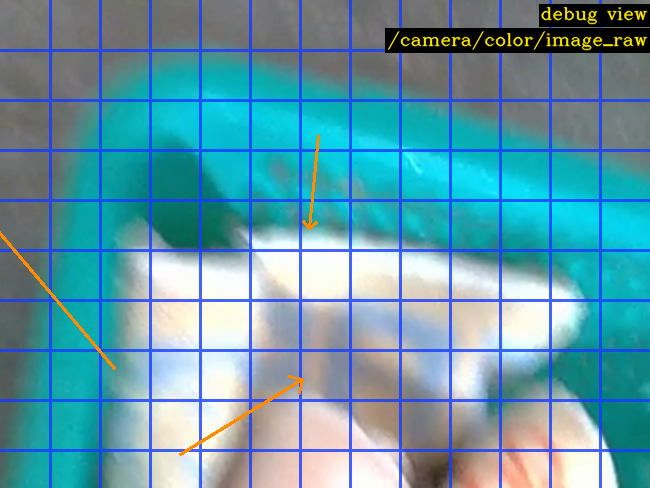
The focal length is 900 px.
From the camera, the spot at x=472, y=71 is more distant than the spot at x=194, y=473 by 20.2 cm.
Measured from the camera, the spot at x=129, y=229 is 18.8 cm away.
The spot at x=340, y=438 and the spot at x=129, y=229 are 7.3 cm apart.
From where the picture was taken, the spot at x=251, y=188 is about 22.8 cm away.
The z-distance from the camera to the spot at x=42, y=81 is 30.0 cm.
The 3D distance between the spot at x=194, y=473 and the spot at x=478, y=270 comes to 10.1 cm.
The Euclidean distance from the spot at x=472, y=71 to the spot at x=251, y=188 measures 18.8 cm.
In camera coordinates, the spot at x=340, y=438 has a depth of 21.5 cm.
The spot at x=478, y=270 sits 25.0 cm from the camera.
